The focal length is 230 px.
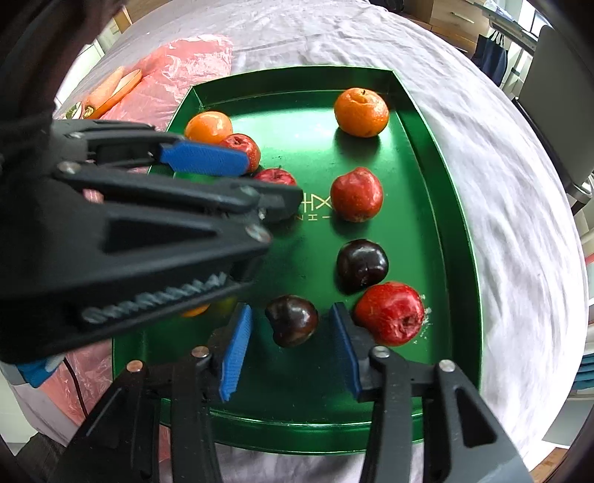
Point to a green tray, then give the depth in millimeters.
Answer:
(438, 156), 125 millimeters

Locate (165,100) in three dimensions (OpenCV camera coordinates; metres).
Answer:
(-0.168, -0.198, 0.223)

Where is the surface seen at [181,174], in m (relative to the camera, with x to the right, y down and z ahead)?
(-0.093, -0.064, 0.171)

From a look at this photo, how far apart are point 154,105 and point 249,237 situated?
1.008 feet

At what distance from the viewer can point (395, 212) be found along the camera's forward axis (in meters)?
0.14

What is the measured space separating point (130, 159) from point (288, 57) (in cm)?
27.9

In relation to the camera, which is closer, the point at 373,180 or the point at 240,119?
the point at 373,180

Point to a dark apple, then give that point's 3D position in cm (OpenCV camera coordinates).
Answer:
(291, 320), at (0.1, 3.5, 10.7)

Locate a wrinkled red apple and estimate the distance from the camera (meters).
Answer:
(389, 313), 0.094 meters

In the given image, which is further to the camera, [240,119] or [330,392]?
[240,119]

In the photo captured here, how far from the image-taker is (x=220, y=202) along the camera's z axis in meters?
0.06

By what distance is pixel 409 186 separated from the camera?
148mm

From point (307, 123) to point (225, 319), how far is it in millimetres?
170

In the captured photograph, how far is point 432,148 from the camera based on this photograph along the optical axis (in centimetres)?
13.0

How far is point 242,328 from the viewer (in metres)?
0.10

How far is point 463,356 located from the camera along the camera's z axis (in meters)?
0.09

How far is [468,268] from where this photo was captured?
101mm

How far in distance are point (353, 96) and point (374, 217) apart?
95 mm

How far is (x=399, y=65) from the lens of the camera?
8.23 inches

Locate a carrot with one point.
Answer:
(111, 91)

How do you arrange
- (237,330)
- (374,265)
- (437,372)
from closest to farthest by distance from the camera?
(437,372) < (237,330) < (374,265)
